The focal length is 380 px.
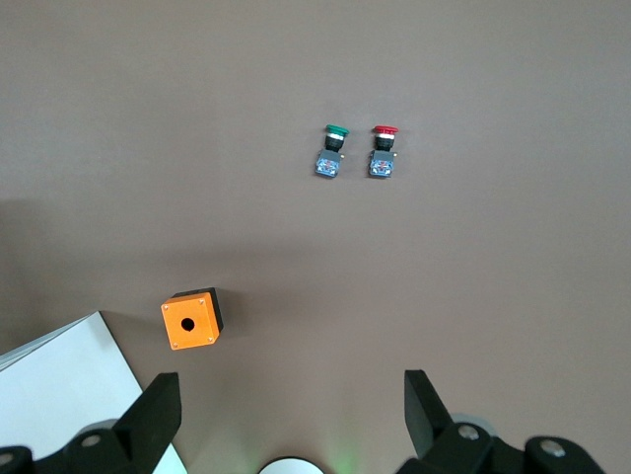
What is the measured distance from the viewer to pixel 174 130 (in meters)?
0.62

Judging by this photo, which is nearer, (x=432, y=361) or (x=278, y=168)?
(x=278, y=168)

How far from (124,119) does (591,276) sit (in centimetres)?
83.8

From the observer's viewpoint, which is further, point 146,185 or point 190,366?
point 190,366

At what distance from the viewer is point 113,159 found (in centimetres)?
63.2

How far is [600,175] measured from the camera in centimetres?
63.4

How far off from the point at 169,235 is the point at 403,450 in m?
0.59

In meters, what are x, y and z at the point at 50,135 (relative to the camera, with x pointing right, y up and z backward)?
(-0.442, 0.170, -0.625)

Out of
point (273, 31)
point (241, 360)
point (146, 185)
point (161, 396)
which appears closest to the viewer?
point (161, 396)

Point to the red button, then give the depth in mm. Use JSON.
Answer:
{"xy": [384, 152], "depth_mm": 605}

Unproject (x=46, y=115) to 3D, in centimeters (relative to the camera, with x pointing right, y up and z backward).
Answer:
(-44.5, 20.3, -62.0)

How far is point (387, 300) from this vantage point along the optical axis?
67.0cm

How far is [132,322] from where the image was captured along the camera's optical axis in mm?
675

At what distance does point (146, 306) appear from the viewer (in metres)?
0.67

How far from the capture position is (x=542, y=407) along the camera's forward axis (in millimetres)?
702

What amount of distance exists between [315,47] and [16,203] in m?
0.57

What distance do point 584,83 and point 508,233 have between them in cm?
26.6

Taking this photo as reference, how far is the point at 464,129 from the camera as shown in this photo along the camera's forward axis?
0.62 meters
